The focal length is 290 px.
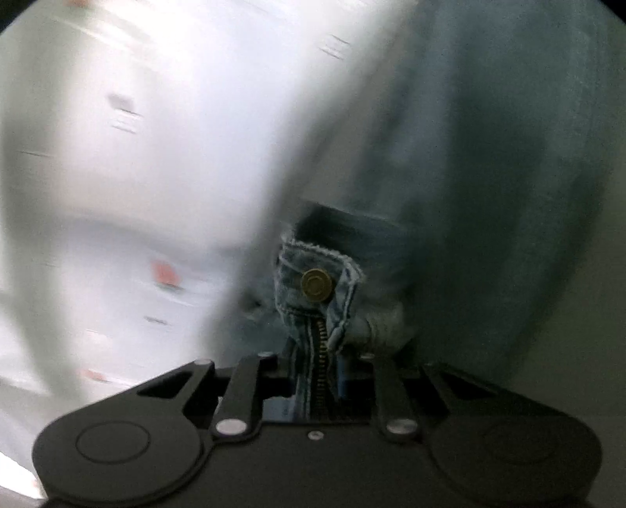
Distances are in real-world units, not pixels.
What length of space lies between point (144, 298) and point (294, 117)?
16.72 inches

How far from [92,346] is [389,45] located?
0.82 m

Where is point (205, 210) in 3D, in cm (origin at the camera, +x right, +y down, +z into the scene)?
(-17.9, -9.2, 42.5)

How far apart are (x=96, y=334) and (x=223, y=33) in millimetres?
631

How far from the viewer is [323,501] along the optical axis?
36 millimetres

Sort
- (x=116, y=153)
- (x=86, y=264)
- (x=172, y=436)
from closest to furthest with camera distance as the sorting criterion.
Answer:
(x=172, y=436), (x=116, y=153), (x=86, y=264)

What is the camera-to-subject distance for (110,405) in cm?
5.2

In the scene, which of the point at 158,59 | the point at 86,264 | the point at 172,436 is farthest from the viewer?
the point at 86,264

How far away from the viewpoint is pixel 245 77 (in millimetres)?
307

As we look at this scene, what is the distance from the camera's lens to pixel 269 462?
1.75 inches

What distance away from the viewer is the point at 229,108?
33.0 cm

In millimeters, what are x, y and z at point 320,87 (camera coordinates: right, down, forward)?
(1, -257, 352)

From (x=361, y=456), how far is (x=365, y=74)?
42.8 centimetres

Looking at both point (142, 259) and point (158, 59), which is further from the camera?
point (142, 259)

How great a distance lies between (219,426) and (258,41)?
39.5 cm

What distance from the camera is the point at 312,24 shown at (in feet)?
0.91

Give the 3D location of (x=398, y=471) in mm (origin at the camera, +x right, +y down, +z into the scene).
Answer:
(14, 36, 41)

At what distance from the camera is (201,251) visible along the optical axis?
18.66 inches

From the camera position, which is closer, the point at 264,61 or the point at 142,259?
the point at 264,61

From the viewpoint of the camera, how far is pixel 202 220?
43.6cm

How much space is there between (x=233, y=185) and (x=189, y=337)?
37.6 cm

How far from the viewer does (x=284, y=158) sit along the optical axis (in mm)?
416
